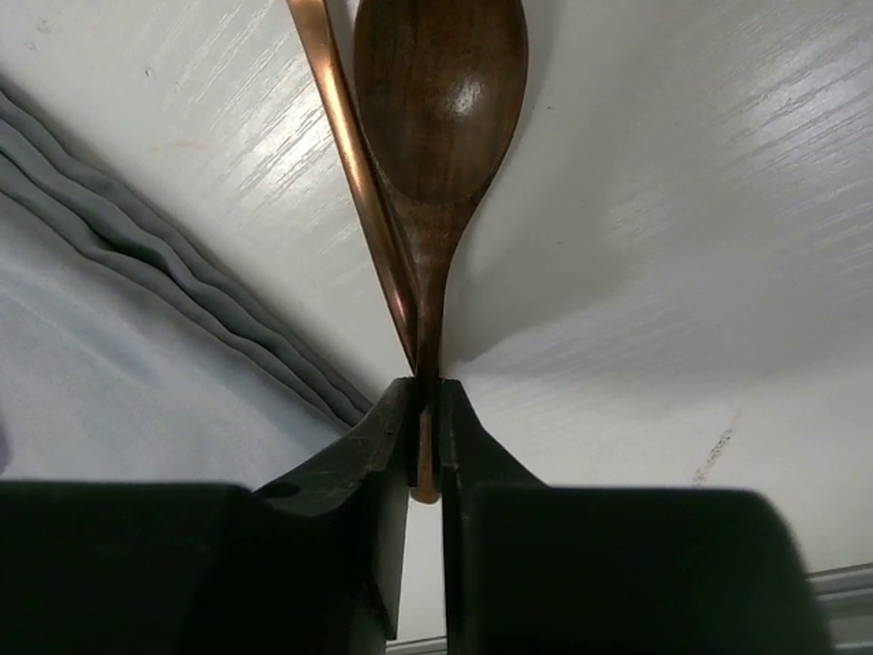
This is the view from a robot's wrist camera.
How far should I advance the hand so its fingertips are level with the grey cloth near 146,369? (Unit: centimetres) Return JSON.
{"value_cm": 2.0}
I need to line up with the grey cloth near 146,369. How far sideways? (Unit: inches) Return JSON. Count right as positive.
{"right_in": -3.7}
